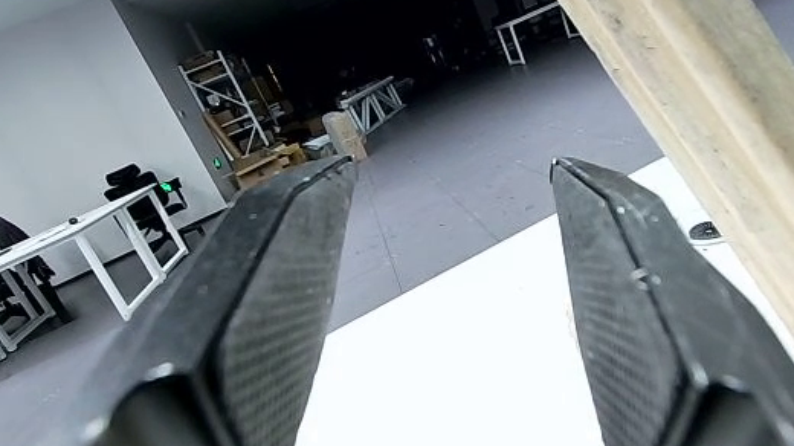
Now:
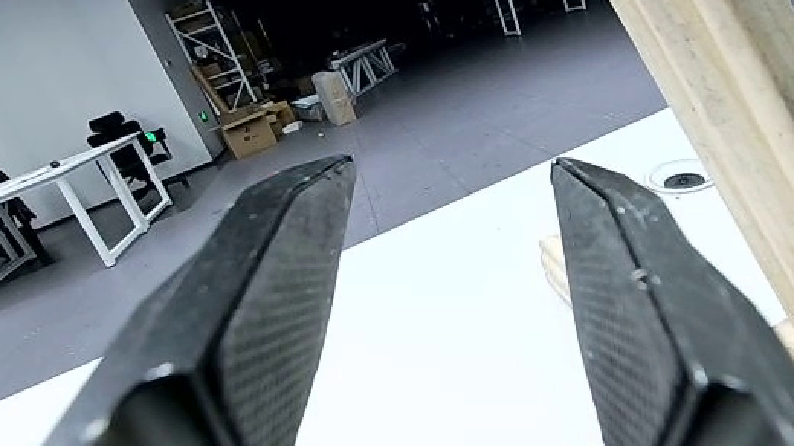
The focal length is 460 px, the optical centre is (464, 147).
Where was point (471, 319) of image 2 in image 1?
[505, 392]
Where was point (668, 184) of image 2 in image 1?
[693, 233]
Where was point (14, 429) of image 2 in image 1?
out of view
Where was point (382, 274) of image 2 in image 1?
[408, 339]
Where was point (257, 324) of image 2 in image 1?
on the gripper
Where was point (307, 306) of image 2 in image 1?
on the gripper
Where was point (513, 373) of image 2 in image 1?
out of view
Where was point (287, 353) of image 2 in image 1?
on the gripper
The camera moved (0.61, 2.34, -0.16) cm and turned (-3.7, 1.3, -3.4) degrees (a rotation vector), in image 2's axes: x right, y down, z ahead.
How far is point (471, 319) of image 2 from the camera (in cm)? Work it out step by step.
Same point in image 1: (505, 392)
Lens distortion: small
Without the rotation = (505, 392) rotated by (3.7, -1.3, 3.4) degrees = (480, 356)
Parallax in y = 356 - 319 = 37 px
Pixels from centre = 356 - 147 = 209 px
Depth = (focal length × move down - pixels from centre × move ahead) / parallax = (460 × 2.34 - 209 × (-0.16)) / 37 = (1076.4 - (-33.44)) / 37 = 1109.84 / 37 = 30.0 cm
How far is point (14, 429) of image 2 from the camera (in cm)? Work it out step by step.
Same point in image 1: out of view, so can't triangulate
Estimated depth ≈ 34.4 cm
